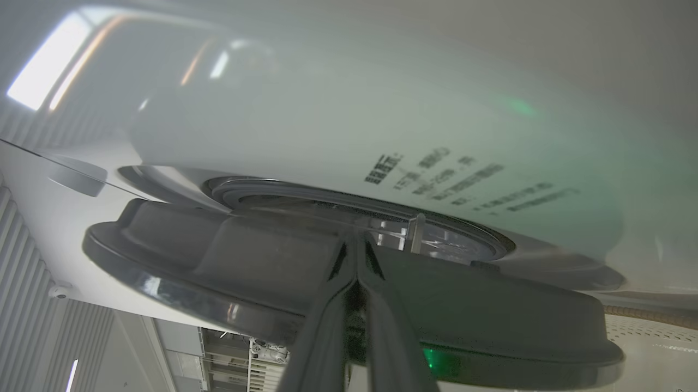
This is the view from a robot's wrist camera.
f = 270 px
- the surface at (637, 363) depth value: 33.5 cm
